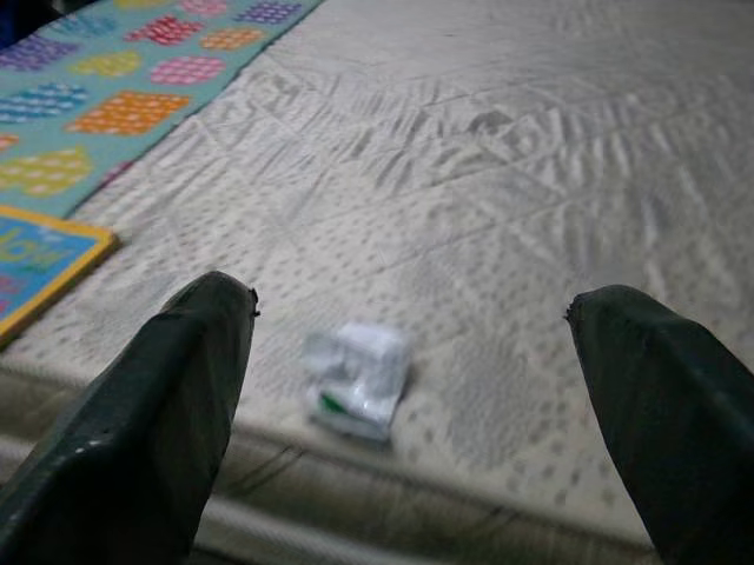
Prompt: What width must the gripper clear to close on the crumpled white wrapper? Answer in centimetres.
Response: 7.5

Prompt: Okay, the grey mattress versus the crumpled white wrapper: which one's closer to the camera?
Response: crumpled white wrapper

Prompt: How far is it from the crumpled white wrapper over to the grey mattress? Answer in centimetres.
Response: 24.2

